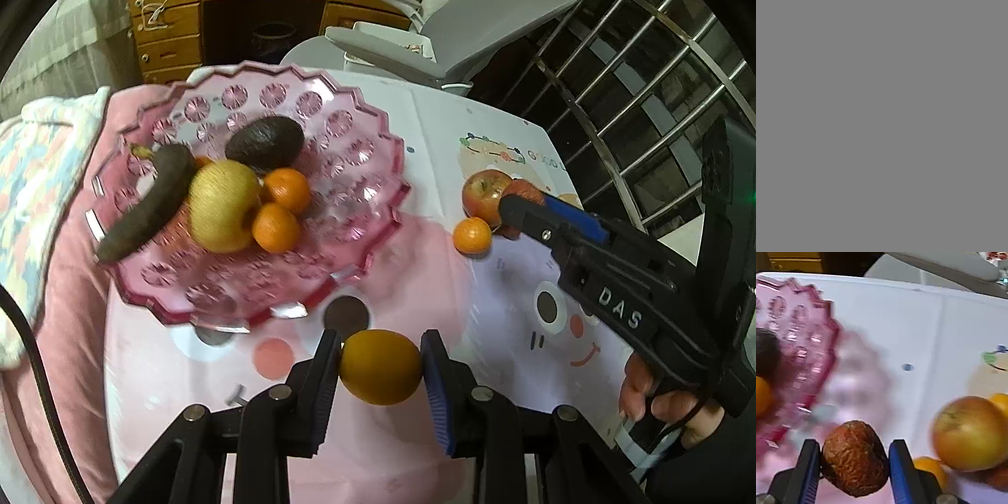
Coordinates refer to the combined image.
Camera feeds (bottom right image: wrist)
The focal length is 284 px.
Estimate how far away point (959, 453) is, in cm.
19.6
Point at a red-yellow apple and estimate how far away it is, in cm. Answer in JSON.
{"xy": [970, 432], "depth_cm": 19.0}
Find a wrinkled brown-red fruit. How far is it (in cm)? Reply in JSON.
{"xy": [855, 457], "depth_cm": 10.9}
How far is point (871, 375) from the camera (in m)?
0.31
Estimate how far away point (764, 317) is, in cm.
34.8
